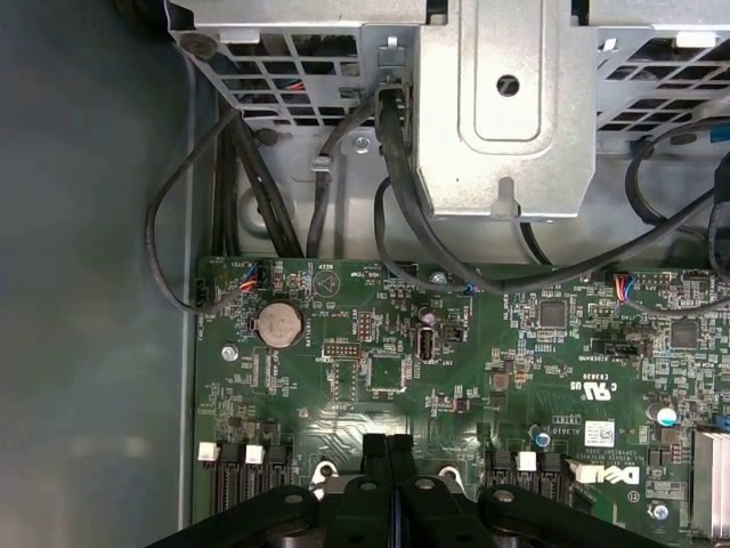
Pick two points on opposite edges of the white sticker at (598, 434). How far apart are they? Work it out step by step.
Real span ≈ 1.3 cm
Endpoints: (584, 434), (614, 434)
Span in the image = 614 − 584 = 30 px
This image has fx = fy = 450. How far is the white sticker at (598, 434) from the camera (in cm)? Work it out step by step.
Depth = focal length × real span / span in the image = 450 × 1.3 / 30 = 19.5 cm
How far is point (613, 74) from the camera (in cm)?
15.2
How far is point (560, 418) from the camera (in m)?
0.202
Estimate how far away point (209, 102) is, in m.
0.210
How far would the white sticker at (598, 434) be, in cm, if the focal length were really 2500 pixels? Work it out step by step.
Depth = focal length × real span / span in the image = 2500 × 1.3 / 30 = 108.3 cm
